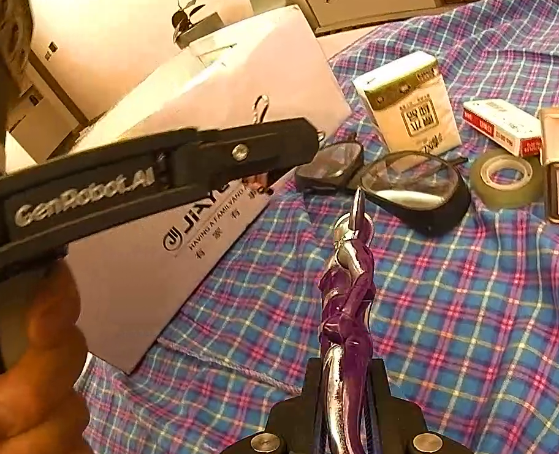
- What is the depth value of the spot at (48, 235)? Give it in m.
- 0.070 m
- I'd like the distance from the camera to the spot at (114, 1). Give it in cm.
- 262.2 cm
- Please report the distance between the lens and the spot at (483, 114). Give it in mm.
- 222 mm
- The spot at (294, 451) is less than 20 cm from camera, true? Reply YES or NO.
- YES
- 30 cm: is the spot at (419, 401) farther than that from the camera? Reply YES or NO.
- NO
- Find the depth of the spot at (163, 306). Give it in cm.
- 27.5 cm
